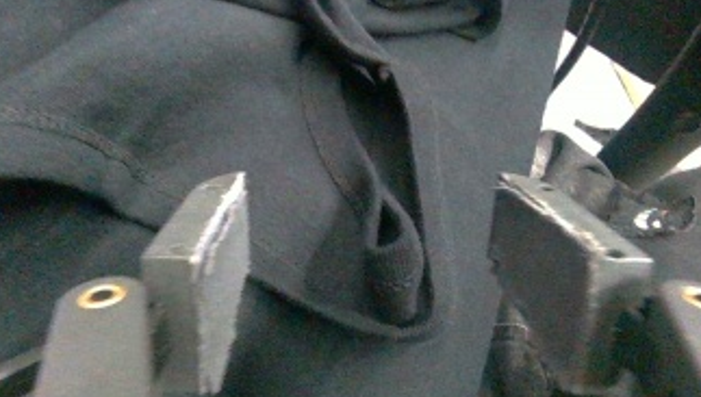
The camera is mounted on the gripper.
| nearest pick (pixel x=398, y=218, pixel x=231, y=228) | pixel x=231, y=228 |
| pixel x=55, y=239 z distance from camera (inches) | 4.8 |
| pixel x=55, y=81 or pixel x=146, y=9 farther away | pixel x=146, y=9 |
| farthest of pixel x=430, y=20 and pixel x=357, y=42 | pixel x=430, y=20 |
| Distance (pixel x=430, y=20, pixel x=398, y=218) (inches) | 4.7 |
